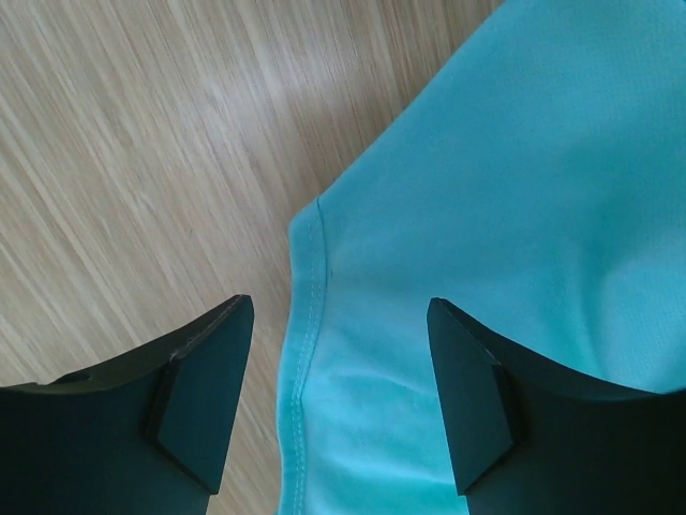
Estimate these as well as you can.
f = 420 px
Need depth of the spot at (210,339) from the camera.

10.6 cm

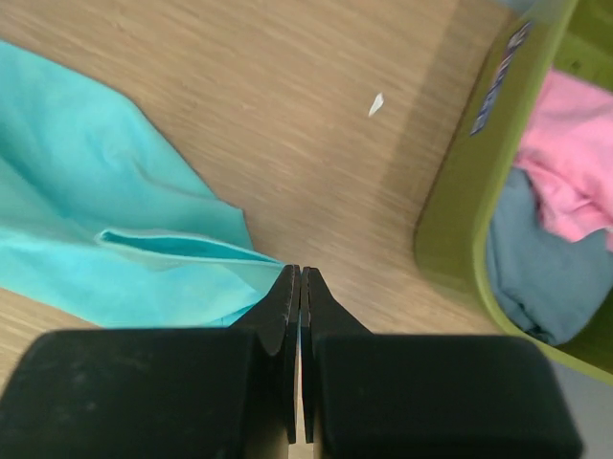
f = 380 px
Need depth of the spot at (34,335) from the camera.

38.2 cm

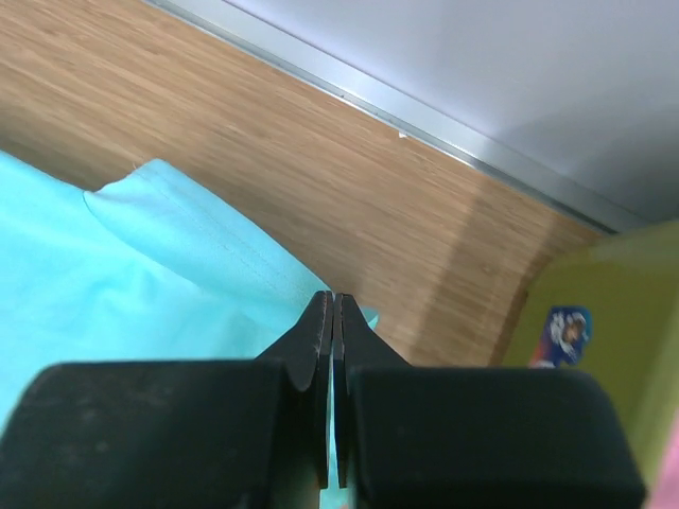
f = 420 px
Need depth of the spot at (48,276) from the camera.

27.0 cm

